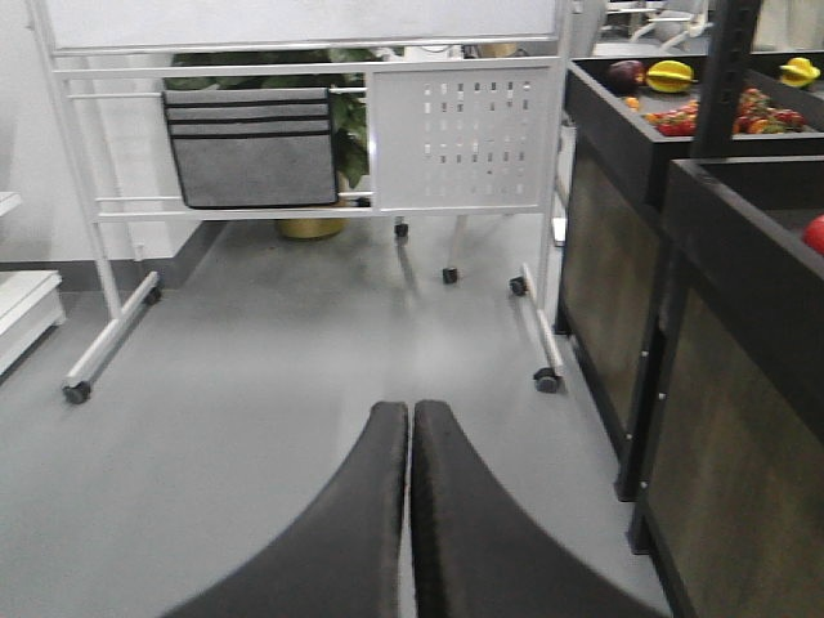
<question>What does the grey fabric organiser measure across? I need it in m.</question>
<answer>0.40 m</answer>
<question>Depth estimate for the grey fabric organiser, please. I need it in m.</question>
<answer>1.61 m</answer>
